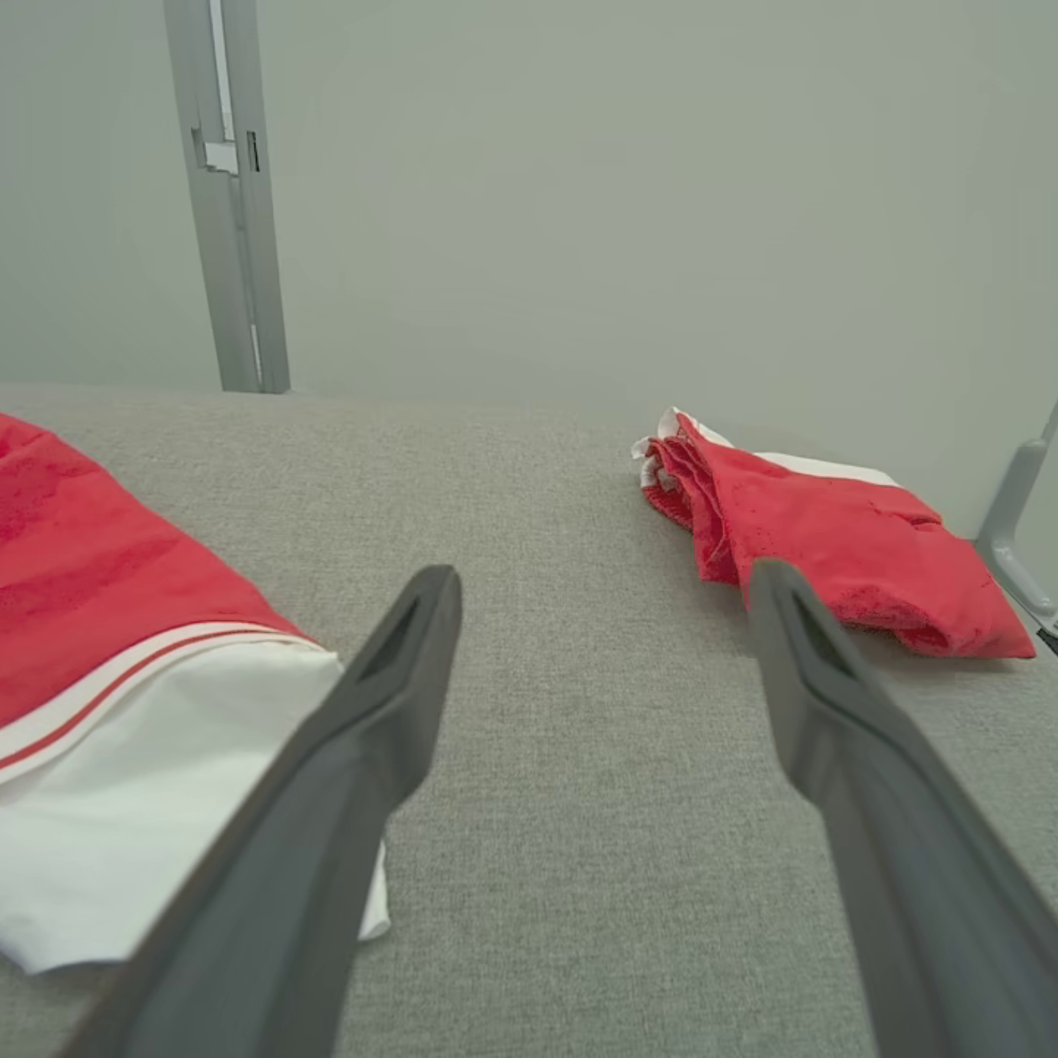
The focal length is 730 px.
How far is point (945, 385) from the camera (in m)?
0.910
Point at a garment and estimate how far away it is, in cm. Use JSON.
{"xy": [764, 504], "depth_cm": 32.0}
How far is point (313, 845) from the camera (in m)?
0.066
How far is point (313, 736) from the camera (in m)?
0.076
